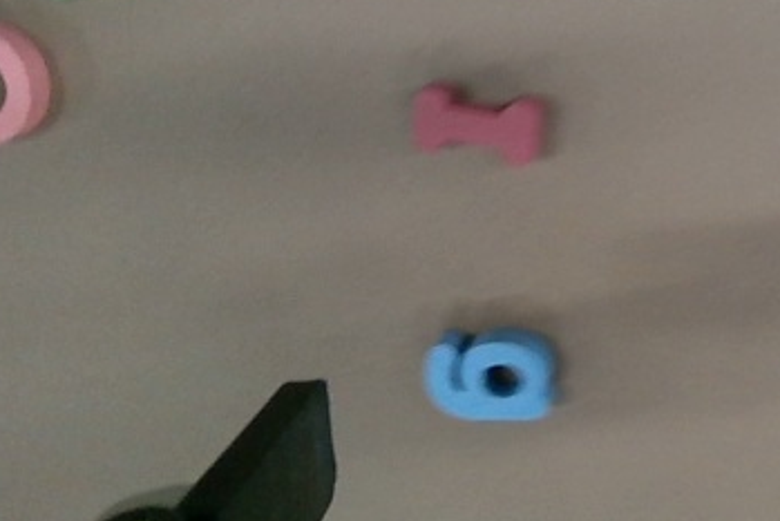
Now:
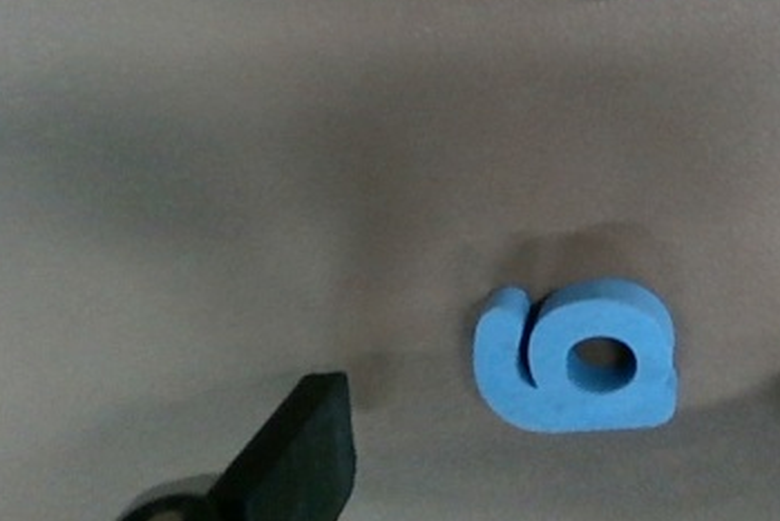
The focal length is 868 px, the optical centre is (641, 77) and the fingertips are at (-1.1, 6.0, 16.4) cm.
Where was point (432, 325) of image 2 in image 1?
[398, 349]
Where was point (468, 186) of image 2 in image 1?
[425, 270]
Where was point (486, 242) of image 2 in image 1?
[435, 304]
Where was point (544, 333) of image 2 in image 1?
[468, 361]
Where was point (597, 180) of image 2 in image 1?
[506, 270]
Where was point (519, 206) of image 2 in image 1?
[456, 284]
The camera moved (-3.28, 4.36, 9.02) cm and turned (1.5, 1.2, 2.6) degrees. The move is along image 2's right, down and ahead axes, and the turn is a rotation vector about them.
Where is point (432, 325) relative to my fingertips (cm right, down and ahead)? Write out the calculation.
In image 1: (398, 349)
Lens distortion: small
Without the rotation = (398, 349) rotated by (-1.5, -1.2, -2.6) degrees = (389, 387)
Disparity in y = 387 - 325 = 62 px
Pixels from centre = 387 - 77 = 310 px
Depth = (focal length * move down - pixels from centre * move ahead) / disparity = (868 * 4.36 - 310 * 9.02) / 62 = (3784.48 - 2796.2) / 62 = 988.28 / 62 = 15.9 cm
Right of the camera = (x - centre x) * depth / focal length = (432 - 641) * 15.9 / 868 = -3.8 cm
Down from the camera = (y - centre y) * depth / focal length = (325 - 77) * 15.9 / 868 = 4.5 cm
From the fingertips = (right, down, depth) - fingertips = (-3.8, 4.5, 15.9) - (-1.1, 6.0, 16.4) = (-2.7, -1.5, -0.5) cm
Would closing now pinch that exact spot? maybe
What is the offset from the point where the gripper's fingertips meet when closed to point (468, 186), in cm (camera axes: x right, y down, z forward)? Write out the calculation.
In image 1: (425, 270)
Lens distortion: small
Without the rotation = (425, 270) rotated by (-1.5, -1.2, -2.6) degrees = (414, 305)
Disparity in y = 305 - 186 = 119 px
Pixels from centre = 305 - 77 = 228 px
Depth = (focal length * move down - pixels from centre * move ahead) / disparity = (868 * 4.36 - 228 * 9.02) / 119 = (3784.48 - 2056.56) / 119 = 1727.92 / 119 = 14.5 cm
Right of the camera = (x - centre x) * depth / focal length = (468 - 641) * 14.5 / 868 = -2.9 cm
Down from the camera = (y - centre y) * depth / focal length = (186 - 77) * 14.5 / 868 = 1.8 cm
From the fingertips = (right, down, depth) - fingertips = (-2.9, 1.8, 14.5) - (-1.1, 6.0, 16.4) = (-1.8, -4.2, -1.9) cm
Would closing now pinch that exact spot? no
